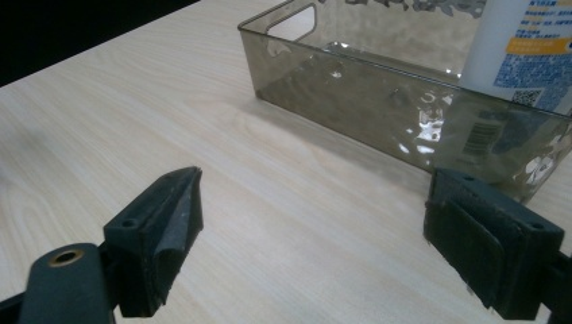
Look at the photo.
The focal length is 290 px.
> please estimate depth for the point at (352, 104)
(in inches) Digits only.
9.0
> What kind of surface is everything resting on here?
It is a light-coloured surface with a wood-grain pattern.
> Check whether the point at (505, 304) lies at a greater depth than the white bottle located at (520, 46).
Nope.
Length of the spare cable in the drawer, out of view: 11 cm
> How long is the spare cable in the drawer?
The spare cable in the drawer is 11 cm long.
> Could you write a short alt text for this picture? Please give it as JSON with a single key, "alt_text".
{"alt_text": "Two dark gripper fingers above a pale wood-grain surface, with a white bottle in a see-through bin behind them."}
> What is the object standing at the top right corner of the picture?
It is a white bottle with a blue and orange label.
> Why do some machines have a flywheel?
A flywheel stores rotational energy and helps keep a machine's speed steady.
